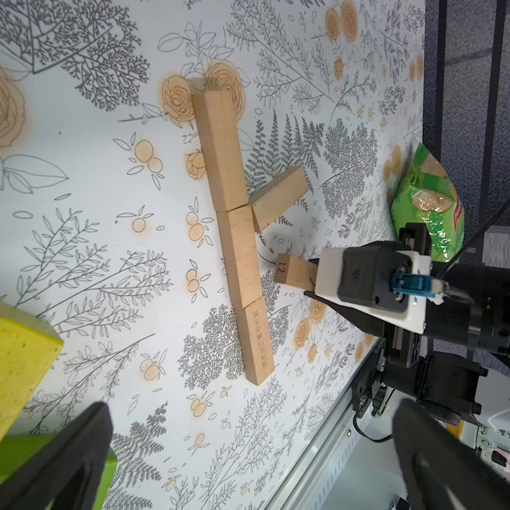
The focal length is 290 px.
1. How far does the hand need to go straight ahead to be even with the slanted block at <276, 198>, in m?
0.178
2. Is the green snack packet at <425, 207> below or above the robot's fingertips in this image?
above
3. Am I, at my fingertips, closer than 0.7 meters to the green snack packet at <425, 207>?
yes
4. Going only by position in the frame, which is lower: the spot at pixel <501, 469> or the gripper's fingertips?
the spot at pixel <501, 469>
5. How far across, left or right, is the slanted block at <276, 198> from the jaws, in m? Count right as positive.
0.025
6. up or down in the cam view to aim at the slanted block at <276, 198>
up
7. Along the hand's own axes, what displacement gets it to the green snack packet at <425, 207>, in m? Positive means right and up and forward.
0.261, -0.052, 0.344
